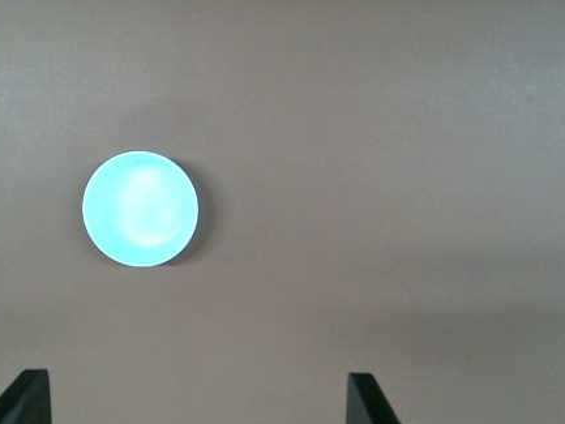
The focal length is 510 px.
What depth would a depth sensor at the camera report for the blue bowl at <142, 209>? 542 mm.
Camera-to-spot at pixel <209, 3> range? 533 mm.
The spot at pixel <368, 78> is how far from the camera? 552 mm.
